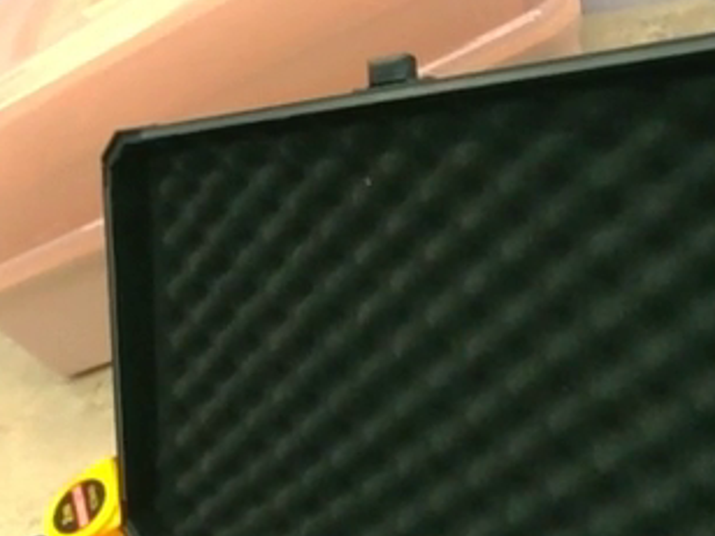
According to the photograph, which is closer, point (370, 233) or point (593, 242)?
point (593, 242)

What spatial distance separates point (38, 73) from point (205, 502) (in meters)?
0.266

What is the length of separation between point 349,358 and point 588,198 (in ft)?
0.392

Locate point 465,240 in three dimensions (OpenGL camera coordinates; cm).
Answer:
(3.7, 0.9, -39.1)

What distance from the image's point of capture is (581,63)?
1.126 feet

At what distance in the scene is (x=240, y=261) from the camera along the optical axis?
1.507 feet

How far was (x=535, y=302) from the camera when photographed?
1.238 ft

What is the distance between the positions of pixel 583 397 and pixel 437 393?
5.8 cm

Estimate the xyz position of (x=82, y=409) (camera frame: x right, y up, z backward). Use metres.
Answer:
(-0.195, -0.100, -0.691)

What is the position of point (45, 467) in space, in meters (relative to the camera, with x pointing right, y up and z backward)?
(-0.215, -0.137, -0.663)

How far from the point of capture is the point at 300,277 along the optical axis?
1.441 ft

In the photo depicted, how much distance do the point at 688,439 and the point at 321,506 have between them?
0.524 ft

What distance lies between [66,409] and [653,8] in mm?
474

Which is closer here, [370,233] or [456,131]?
[456,131]

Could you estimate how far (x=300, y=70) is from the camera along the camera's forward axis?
552 mm

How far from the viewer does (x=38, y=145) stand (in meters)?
0.576

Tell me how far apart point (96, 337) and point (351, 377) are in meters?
0.309

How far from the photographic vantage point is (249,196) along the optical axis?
44.9 cm

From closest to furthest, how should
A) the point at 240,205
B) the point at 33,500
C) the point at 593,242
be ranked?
the point at 593,242 → the point at 240,205 → the point at 33,500

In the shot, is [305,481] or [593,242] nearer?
[593,242]

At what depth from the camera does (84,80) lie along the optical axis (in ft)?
1.819

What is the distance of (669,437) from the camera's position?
0.353 metres

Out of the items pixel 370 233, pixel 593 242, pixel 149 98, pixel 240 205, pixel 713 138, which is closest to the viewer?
pixel 713 138
